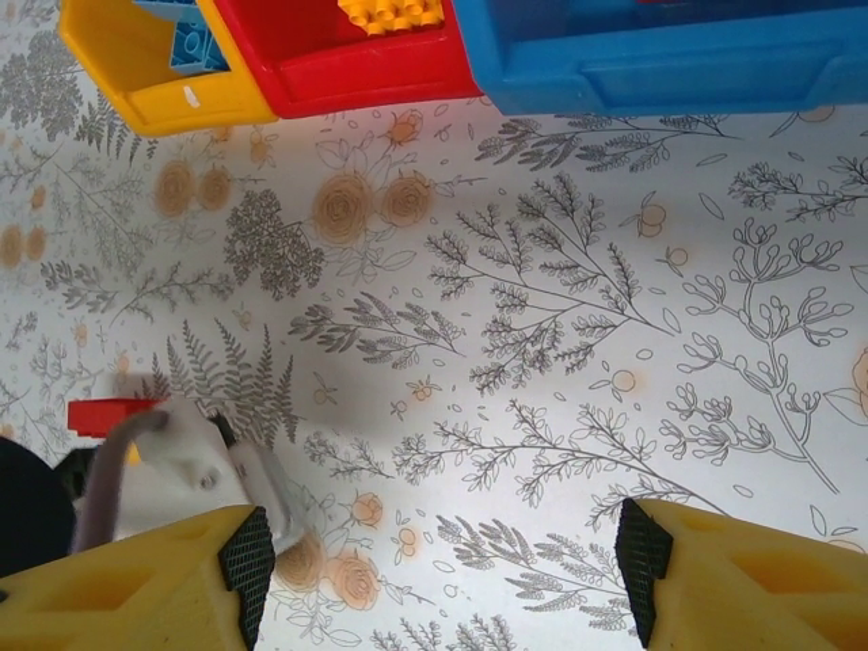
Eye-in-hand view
(1) I need the offset from my fingertips to the yellow bin located at (122, 44) along my own left/right, up/down and forward/back axes.
Solution: 7.4 inches to the left, 3.6 inches up and 11.3 inches forward
(2) What forward distance along the approach axis separates the fingertips from the blue bin located at (606, 57)?
Solution: 4.9 inches
(3) What side-to-side motion aligns the claw with the blue bin located at (606, 57)?
Solution: 2.2 inches to the right
(4) Vertically, in the gripper's view, how far is the blue bin located at (606, 57) from the jaws' center line?
Solution: 3.1 inches up
